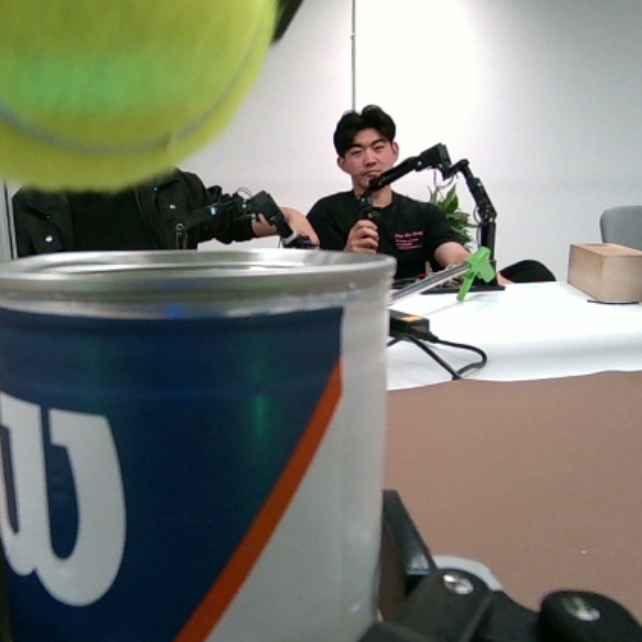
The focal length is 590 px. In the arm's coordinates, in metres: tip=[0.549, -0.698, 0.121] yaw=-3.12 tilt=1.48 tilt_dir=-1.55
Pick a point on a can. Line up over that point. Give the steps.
Can: pixel (186, 402)
Spot straight below the gripper: (212, 536)
Gap right in the image ≈ 0.002 m
Gap up in the image ≈ -0.065 m (measured in the arm's xy plane; from this camera angle, the point appears above the landing spot)
Image right, in the arm's axes = (cos(yaw), sin(yaw)) = (cos(-3.12), sin(-3.12)) = (-1.000, -0.022)
Image up, in the arm's axes = (-sin(yaw), cos(yaw)) = (0.022, -1.000)
Move = gap right × image right + gap up × image up = 0.002 × (-1.000, -0.022) + (-0.065) × (0.022, -1.000) = (-0.003, 0.065) m
New position = tip + move = (0.549, -0.698) + (-0.003, 0.065) = (0.546, -0.633) m
Distance to move = √((-0.003)² + 0.065²) = 0.065 m
Lined up before moving (within 0.02 m)? 0.065 ≥ 0.02, so no
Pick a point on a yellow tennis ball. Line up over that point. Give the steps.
Yellow tennis ball: pixel (78, 64)
Spot straight below the gripper: (212, 536)
Gap right in the image ≈ -0.026 m
Gap up in the image ≈ -0.009 m (measured in the arm's xy plane; from this camera angle, the point appears above the landing spot)
Image right, in the arm's axes = (cos(yaw), sin(yaw)) = (cos(-3.12), sin(-3.12)) = (-1.000, -0.022)
Image up, in the arm's axes = (-sin(yaw), cos(yaw)) = (0.022, -1.000)
Move = gap right × image right + gap up × image up = -0.026 × (-1.000, -0.022) + (-0.009) × (0.022, -1.000) = (0.026, 0.010) m
New position = tip + move = (0.549, -0.698) + (0.026, 0.010) = (0.575, -0.688) m
Distance to move = √(0.026² + 0.010²) = 0.028 m
Lined up before moving (within 0.02 m)? 0.028 ≥ 0.02, so no
